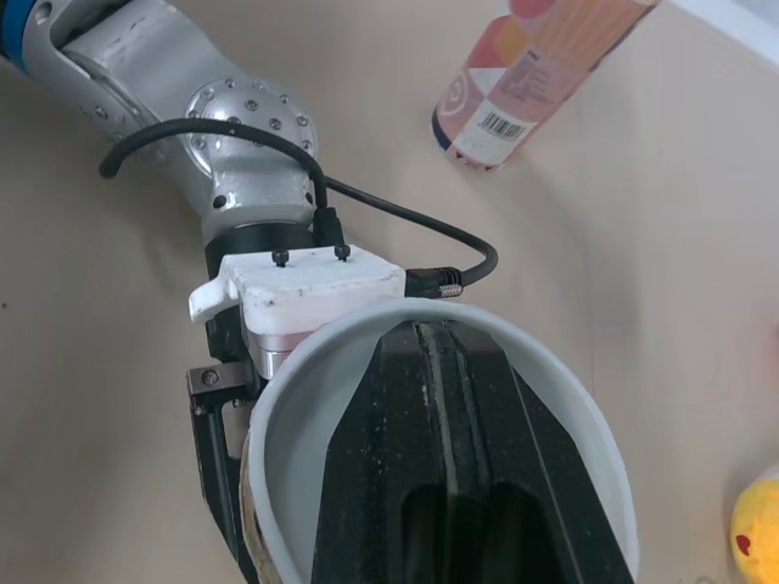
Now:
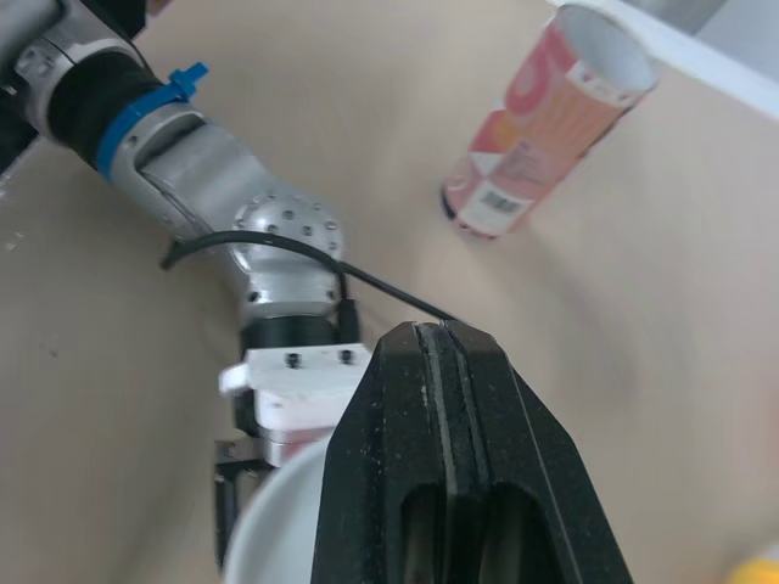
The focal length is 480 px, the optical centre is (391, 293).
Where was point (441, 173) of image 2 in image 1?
[431, 100]
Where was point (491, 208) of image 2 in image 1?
[490, 133]
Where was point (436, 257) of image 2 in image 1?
[430, 188]
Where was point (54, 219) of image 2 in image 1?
out of view
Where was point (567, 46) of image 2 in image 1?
out of view
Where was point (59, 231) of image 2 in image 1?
out of view
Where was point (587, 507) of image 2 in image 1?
on the gripper
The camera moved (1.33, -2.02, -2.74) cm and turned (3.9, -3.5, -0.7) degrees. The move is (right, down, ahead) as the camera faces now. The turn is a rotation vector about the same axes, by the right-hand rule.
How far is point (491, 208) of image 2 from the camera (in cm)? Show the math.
Same point in image 1: (490, 133)
Lens distortion: small
Corrected for the turn = (490, 133) rotated by (-3.9, 3.5, 0.7) degrees = (520, 168)
Disparity in y = 168 - 208 = -40 px
Pixels from centre = 168 - 293 = -125 px
Depth = (focal length · move down - pixels from centre · move ahead) / disparity = (480 · (-2.02) - (-125) · (-2.74)) / (-40) = (-969.6 - 342.5) / (-40) = -1312.1 / (-40) = 32.8 cm
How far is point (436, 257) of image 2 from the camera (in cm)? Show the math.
Same point in image 1: (430, 188)
Lens distortion: small
Corrected for the turn = (430, 188) rotated by (-3.9, 3.5, 0.7) degrees = (460, 222)
Disparity in y = 222 - 257 = -35 px
Pixels from centre = 222 - 293 = -71 px
Depth = (focal length · move down - pixels from centre · move ahead) / disparity = (480 · (-2.02) - (-71) · (-2.74)) / (-35) = (-969.6 - 194.54) / (-35) = -1164.14 / (-35) = 33.3 cm
